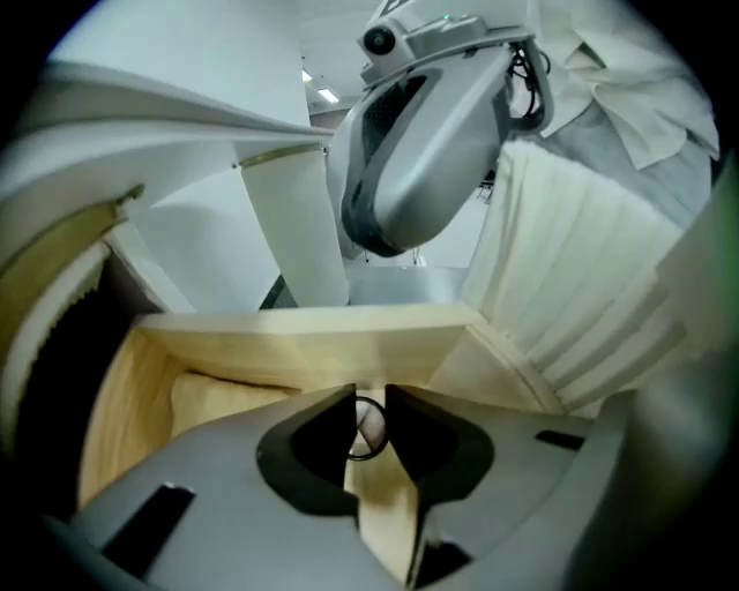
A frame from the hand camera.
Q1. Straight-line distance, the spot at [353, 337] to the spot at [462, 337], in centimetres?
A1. ~5.6 centimetres

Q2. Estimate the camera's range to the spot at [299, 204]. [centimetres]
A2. About 48.5 centimetres from the camera.

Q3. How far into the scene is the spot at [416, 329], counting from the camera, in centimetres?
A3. Roughly 7.9 centimetres from the viewpoint.

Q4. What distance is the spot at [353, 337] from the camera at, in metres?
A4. Somewhere near 0.083 metres.

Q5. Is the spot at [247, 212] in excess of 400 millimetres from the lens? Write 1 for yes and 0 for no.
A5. 1

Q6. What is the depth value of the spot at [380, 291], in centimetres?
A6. Maybe 122.8 centimetres.

